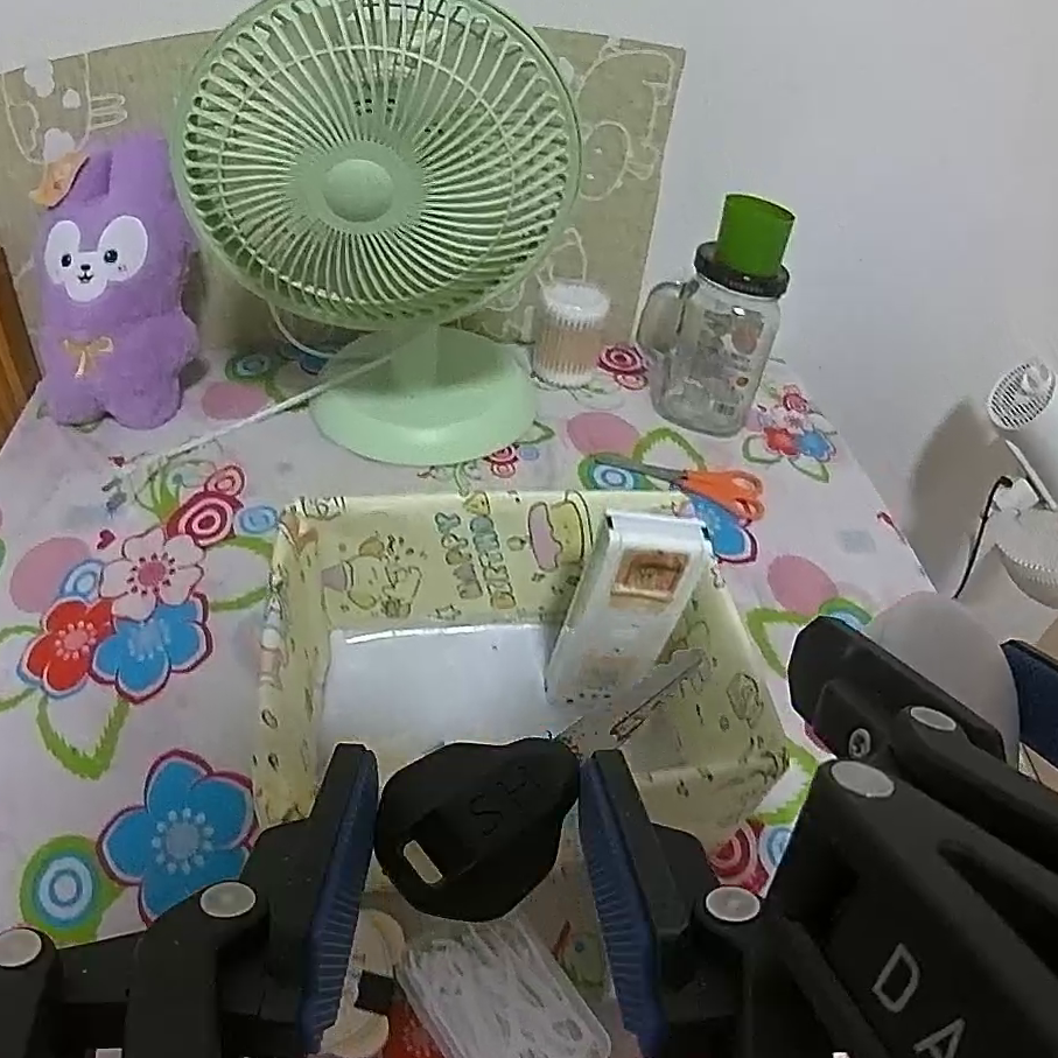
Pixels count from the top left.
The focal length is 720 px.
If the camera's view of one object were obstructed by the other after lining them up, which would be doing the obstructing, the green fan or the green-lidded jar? the green fan
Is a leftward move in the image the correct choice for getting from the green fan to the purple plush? yes
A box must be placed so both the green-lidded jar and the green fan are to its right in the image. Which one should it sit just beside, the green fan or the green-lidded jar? the green fan
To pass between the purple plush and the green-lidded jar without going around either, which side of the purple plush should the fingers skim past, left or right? right
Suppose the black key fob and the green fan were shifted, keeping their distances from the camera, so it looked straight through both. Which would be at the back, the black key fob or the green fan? the green fan
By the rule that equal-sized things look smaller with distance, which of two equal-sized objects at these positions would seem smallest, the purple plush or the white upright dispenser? the purple plush
